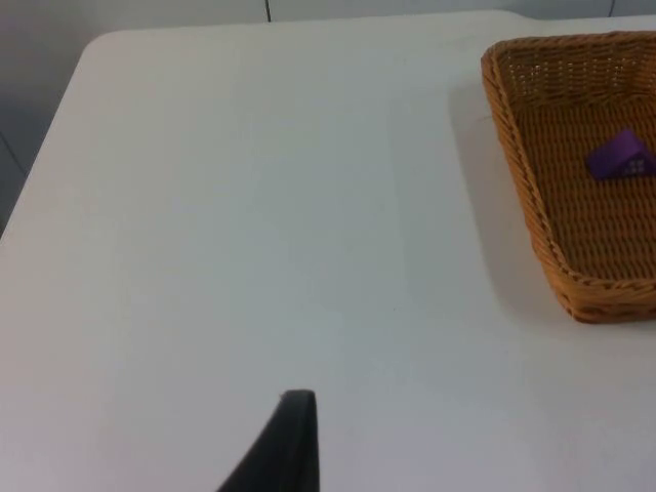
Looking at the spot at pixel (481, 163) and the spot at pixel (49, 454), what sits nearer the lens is the spot at pixel (49, 454).
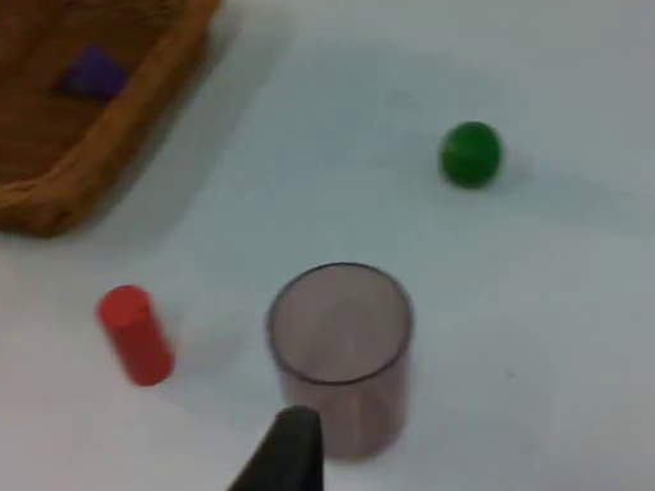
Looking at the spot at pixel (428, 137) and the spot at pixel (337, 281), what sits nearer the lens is the spot at pixel (337, 281).
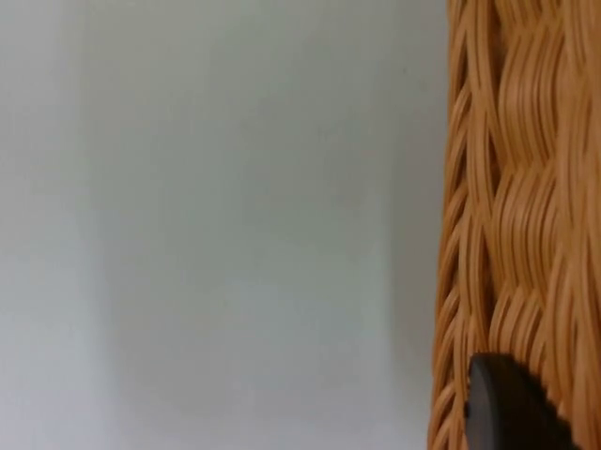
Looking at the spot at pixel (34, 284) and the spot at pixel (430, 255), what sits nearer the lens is the spot at pixel (34, 284).
